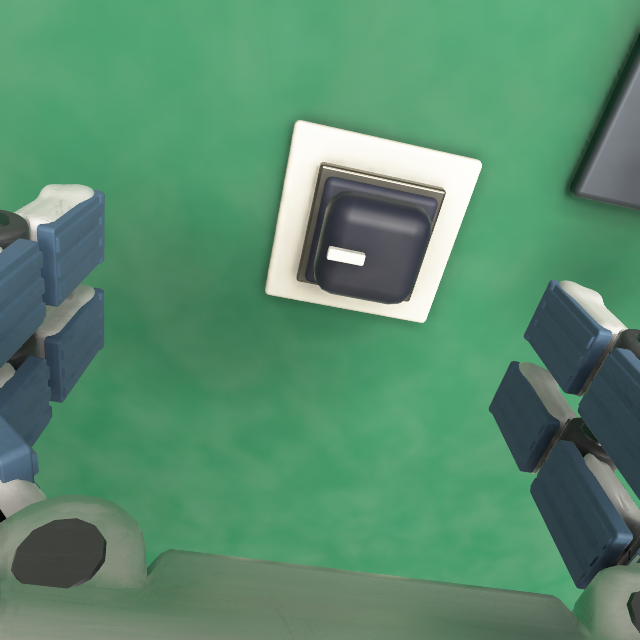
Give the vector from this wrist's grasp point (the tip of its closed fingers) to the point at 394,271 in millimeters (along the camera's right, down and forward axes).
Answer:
(39, -23, 120)

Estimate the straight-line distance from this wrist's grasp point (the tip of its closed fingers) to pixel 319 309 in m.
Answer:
0.184

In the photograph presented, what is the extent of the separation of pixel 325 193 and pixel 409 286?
66 millimetres

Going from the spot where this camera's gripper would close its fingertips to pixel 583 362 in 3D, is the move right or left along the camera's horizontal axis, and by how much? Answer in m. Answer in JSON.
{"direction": "right", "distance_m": 0.063}

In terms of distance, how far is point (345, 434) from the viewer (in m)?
0.386

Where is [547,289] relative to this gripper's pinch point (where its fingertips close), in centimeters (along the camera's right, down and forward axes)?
(6.3, -0.6, -0.5)

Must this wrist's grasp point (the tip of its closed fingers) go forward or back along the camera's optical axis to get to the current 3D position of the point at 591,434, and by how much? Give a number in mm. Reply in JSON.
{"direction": "back", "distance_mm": 18}

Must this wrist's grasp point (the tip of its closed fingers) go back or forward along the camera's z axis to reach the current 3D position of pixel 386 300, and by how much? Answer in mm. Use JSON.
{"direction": "forward", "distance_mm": 130}

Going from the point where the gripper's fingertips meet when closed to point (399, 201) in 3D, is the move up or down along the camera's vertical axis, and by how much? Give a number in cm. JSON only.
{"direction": "up", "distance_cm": 5.9}

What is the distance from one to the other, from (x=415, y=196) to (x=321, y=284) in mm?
68

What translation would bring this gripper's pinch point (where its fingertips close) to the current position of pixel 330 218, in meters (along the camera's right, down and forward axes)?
(0.005, -0.049, 0.111)

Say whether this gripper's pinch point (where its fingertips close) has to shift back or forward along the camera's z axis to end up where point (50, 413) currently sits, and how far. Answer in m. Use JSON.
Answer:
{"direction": "back", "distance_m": 0.028}

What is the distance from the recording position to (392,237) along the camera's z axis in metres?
0.260

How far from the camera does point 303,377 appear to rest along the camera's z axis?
0.360 metres

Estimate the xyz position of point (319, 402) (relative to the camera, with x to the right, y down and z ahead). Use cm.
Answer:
(0.0, 5.9, 37.1)

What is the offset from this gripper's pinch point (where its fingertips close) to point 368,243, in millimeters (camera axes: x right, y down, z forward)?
(24, -36, 112)

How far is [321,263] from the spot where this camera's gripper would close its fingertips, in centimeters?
12.6

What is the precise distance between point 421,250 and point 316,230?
0.058m

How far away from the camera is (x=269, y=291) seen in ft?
1.040

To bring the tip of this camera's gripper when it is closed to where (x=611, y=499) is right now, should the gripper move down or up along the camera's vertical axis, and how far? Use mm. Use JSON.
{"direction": "down", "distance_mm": 42}
